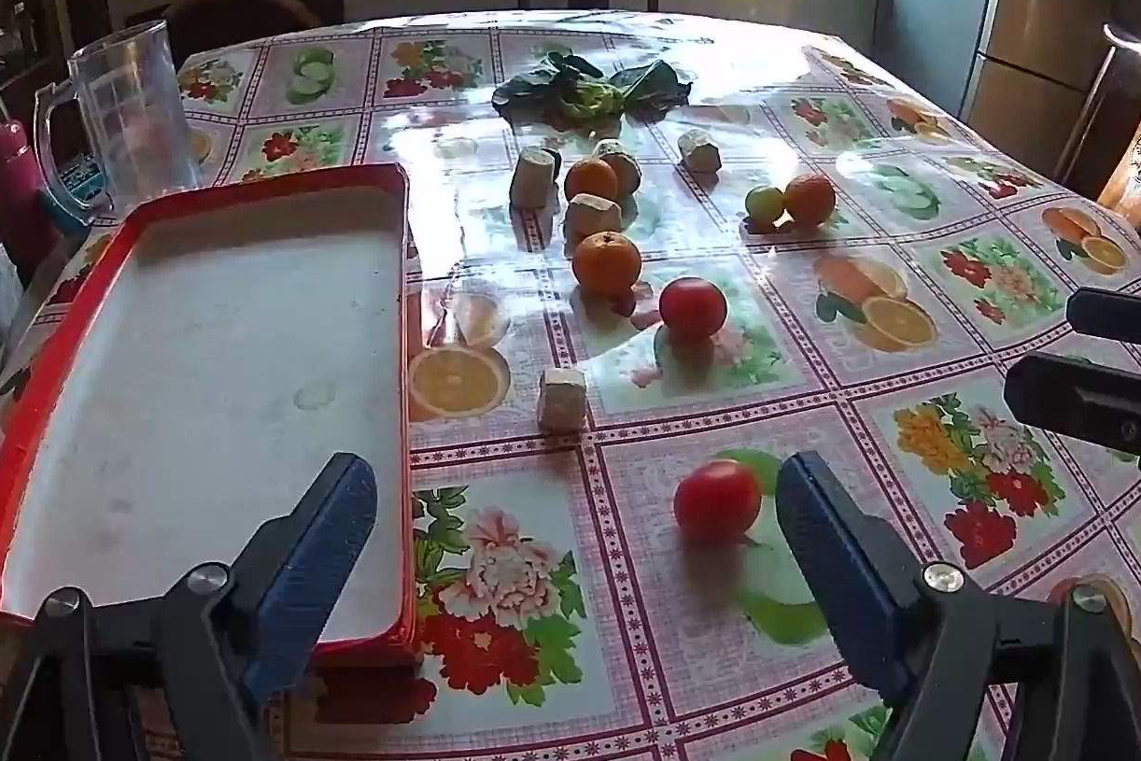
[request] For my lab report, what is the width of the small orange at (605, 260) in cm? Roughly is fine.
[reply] 4 cm
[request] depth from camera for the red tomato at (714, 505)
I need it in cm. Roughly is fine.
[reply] 19 cm
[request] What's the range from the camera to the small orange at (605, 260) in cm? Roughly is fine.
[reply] 29 cm
